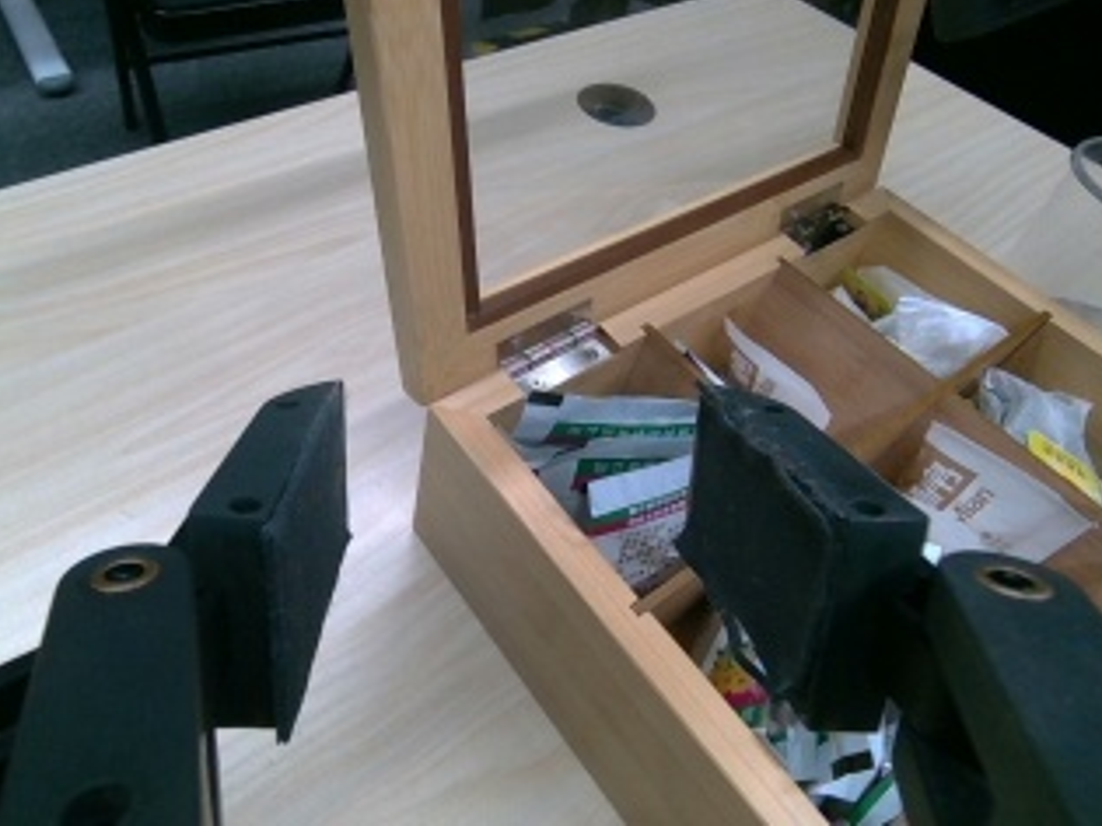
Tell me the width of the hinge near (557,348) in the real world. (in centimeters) 1.9 centimeters
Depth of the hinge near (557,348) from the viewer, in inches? 9.4 inches
